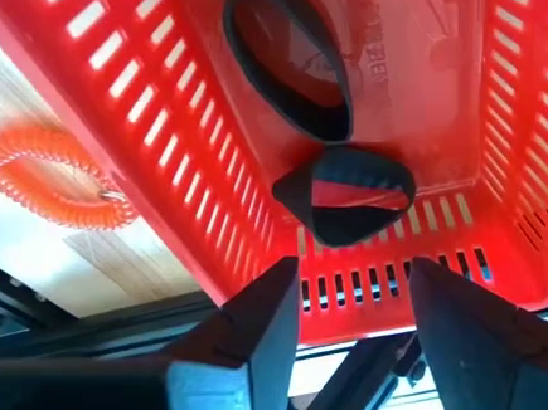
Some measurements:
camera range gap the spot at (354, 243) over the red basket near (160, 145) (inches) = 1.9
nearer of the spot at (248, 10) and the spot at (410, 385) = spot at (248, 10)
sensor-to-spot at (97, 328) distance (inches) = 9.9
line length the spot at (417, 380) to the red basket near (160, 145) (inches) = 5.7
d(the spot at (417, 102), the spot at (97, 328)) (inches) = 8.5
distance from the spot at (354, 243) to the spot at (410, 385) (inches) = 2.8
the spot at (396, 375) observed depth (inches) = 6.8
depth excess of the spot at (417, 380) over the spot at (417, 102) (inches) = 1.2
